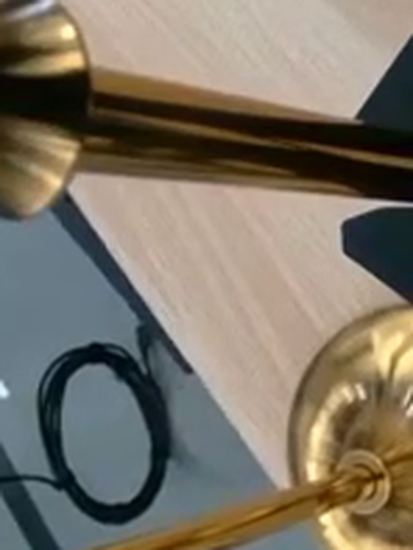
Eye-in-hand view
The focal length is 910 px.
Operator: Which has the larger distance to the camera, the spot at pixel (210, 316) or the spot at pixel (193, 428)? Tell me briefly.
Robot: The spot at pixel (193, 428), it's more distant.
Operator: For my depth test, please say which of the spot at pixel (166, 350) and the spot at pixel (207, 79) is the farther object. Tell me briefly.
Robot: The spot at pixel (166, 350), by depth.
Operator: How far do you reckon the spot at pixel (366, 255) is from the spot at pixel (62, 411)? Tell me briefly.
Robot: My estimate is 1611 mm.
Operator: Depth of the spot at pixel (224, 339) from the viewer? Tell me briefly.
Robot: The spot at pixel (224, 339) sits about 223 mm away.
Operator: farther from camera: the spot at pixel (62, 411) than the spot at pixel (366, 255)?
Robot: yes
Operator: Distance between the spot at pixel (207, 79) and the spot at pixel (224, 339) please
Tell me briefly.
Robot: ~65 mm
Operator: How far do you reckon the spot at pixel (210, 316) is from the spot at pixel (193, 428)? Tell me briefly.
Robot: Just about 1291 mm.
